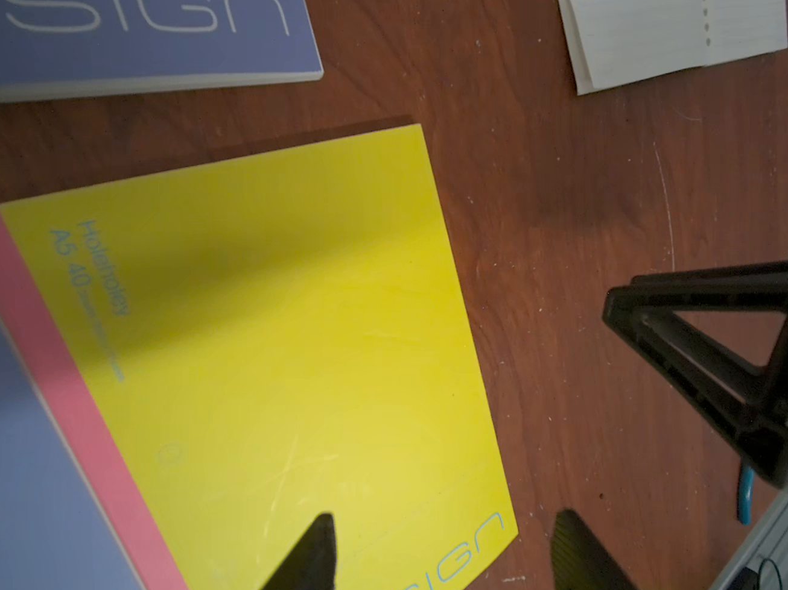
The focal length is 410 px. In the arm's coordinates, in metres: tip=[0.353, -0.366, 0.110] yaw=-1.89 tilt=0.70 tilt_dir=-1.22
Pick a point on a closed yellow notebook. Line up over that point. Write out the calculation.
Closed yellow notebook: pixel (288, 330)
Where the gripper would land: (334, 410)
Offset right in the picture ≈ -0.018 m
Offset up in the picture ≈ 0.033 m
Picture right, in the arm's axes = (cos(yaw), sin(yaw)) = (cos(-1.89), sin(-1.89)) = (-0.314, -0.949)
Picture up, in the arm's axes = (-sin(yaw), cos(yaw)) = (0.949, -0.314)
Move = offset right · picture right + offset up · picture up = -0.018 · (-0.314, -0.949) + 0.033 · (0.949, -0.314) = (0.037, 0.007) m
Goal = tip + move = (0.353, -0.366) + (0.037, 0.007) = (0.390, -0.359) m
Distance to move = √(0.037² + 0.007²) = 0.038 m
Already lined up (within 0.02 m)? 0.038 ≥ 0.02, so no
